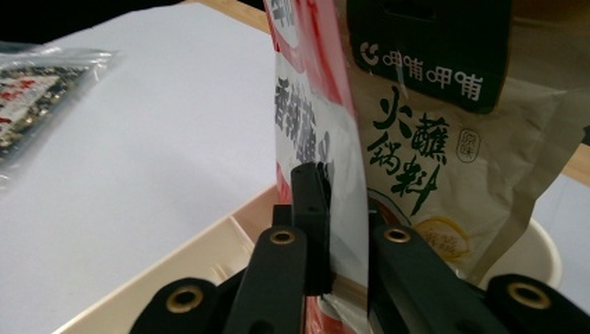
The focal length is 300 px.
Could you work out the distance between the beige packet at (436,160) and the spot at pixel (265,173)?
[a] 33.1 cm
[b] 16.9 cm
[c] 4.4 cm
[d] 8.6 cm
b
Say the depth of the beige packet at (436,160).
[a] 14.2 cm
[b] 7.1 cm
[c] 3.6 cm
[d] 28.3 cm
a
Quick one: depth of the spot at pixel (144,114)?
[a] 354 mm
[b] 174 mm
a
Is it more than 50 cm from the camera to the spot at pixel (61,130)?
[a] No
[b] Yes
a
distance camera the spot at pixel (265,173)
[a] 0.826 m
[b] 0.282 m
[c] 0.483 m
b
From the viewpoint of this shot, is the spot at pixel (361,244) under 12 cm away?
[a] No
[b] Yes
b
